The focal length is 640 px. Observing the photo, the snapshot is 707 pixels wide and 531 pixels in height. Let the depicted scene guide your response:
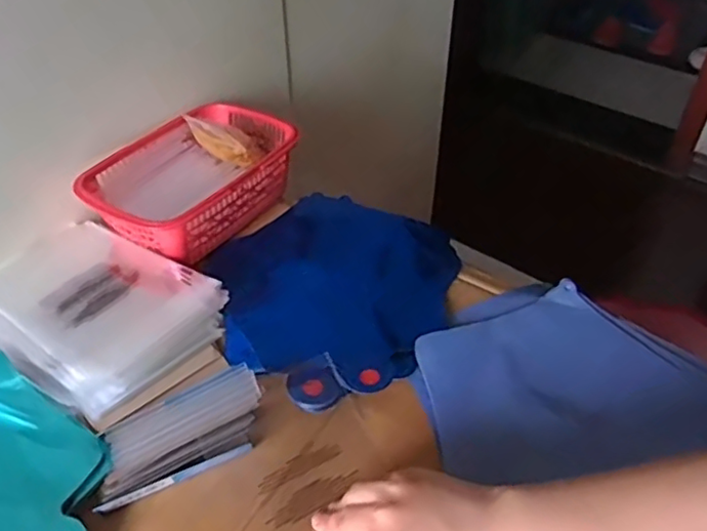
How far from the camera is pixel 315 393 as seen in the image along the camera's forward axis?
1.707ft

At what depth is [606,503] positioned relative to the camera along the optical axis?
379 mm

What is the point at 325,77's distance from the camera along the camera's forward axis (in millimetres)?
1520

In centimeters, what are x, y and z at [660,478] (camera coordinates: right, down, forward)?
(18.2, 12.6, 37.7)

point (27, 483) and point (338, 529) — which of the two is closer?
point (338, 529)

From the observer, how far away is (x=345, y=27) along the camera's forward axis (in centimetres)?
141.5

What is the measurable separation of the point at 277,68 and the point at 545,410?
1.819 ft

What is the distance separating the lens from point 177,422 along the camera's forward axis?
492mm

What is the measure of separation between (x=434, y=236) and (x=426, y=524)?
352 millimetres

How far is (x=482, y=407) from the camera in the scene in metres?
0.521

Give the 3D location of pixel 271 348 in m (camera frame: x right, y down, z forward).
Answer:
(-0.072, 0.072, 0.554)

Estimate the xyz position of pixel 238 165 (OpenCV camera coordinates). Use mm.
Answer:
(-127, -110, 702)

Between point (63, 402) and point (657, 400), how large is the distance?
475 mm

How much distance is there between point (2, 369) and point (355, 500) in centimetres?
32.0

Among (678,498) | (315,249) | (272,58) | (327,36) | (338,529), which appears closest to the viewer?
(678,498)

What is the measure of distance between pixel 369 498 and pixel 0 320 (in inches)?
14.88

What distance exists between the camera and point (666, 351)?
562 mm

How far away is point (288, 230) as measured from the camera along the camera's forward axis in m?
0.694

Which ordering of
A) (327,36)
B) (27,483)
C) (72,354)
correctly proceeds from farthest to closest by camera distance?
(327,36) → (72,354) → (27,483)

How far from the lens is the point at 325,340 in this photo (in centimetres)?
55.1

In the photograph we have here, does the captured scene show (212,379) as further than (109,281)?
No

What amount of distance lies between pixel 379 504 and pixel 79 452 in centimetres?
23.6

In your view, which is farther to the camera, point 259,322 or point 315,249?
point 315,249
